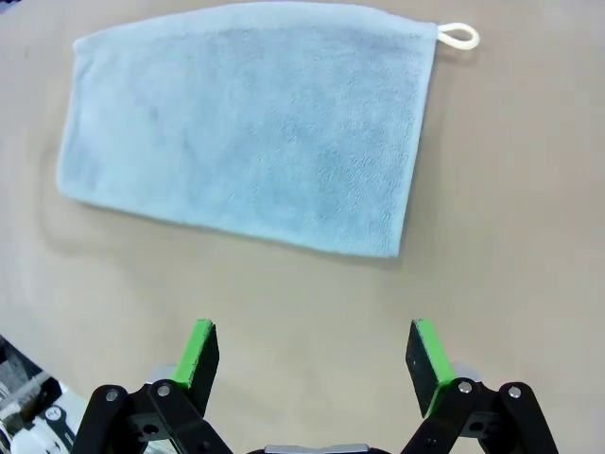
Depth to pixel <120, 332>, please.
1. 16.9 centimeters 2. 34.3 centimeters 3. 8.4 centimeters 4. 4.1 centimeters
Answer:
2. 34.3 centimeters
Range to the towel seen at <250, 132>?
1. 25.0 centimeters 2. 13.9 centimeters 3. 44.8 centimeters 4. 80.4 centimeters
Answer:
1. 25.0 centimeters
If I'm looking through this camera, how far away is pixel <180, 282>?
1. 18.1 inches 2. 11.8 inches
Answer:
2. 11.8 inches
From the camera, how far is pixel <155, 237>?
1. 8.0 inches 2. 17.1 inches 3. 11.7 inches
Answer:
3. 11.7 inches
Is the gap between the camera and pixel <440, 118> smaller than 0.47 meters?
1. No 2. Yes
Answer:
2. Yes
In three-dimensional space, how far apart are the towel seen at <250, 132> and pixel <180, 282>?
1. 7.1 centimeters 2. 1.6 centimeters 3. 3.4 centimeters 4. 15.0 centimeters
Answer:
4. 15.0 centimeters
